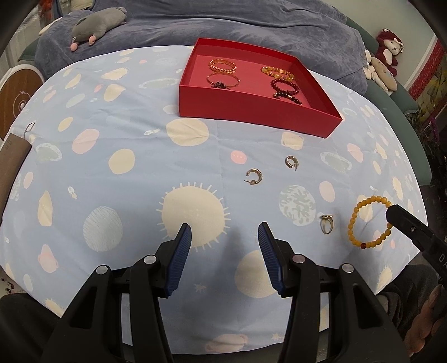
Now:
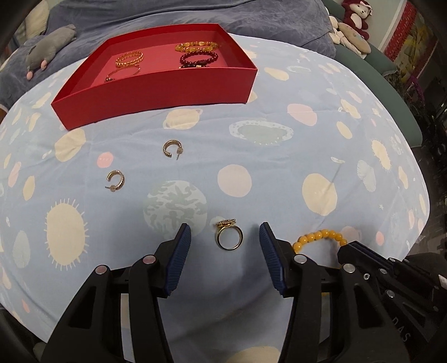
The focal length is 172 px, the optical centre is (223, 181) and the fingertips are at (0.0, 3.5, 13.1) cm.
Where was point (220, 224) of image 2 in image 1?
[323, 217]
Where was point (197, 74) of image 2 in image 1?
[301, 110]
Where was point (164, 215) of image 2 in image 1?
[293, 207]
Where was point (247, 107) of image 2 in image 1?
[326, 141]
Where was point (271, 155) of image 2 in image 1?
[342, 179]
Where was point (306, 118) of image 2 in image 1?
[357, 156]
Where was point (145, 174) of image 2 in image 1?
[276, 176]
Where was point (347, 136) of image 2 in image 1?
[378, 172]
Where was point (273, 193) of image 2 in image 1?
[344, 203]
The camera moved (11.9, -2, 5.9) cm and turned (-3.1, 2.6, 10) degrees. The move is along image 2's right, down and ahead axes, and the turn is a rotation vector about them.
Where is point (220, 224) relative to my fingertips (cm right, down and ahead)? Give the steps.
Match in image 1: (323, 217)
Lens distortion: too large to triangulate
Depth ≈ 12.9 cm
Right of the camera = (x - centre x) * depth / focal length = (220 - 223) * 12.9 / 172 = -0.2 cm
Down from the camera = (y - centre y) * depth / focal length = (224 - 181) * 12.9 / 172 = 3.2 cm
Offset = (right, down, depth) - fingertips = (-0.2, 3.2, 12.9) - (0.0, 3.5, 13.1) = (-0.2, -0.3, -0.2) cm
Would closing now pinch that exact spot? yes
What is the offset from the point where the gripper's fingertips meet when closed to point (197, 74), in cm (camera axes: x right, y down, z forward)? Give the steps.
Match in image 1: (301, 110)
Lens distortion: too large to triangulate
Depth ≈ 14.4 cm
Right of the camera ≈ -2.6 cm
Down from the camera ≈ -10.5 cm
Offset = (right, down, depth) - fingertips = (-2.6, -10.5, 14.4) - (0.0, 3.5, 13.1) = (-2.6, -14.0, 1.3) cm
Would closing now pinch that exact spot? no
